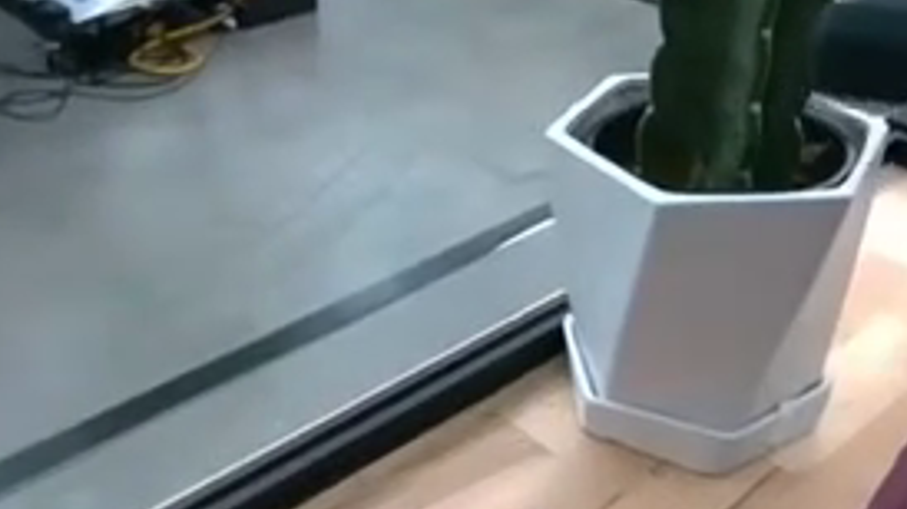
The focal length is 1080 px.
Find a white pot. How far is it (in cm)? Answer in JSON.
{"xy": [710, 272], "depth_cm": 43.1}
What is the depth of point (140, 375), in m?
2.029
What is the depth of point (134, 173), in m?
2.660
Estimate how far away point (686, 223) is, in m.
0.415
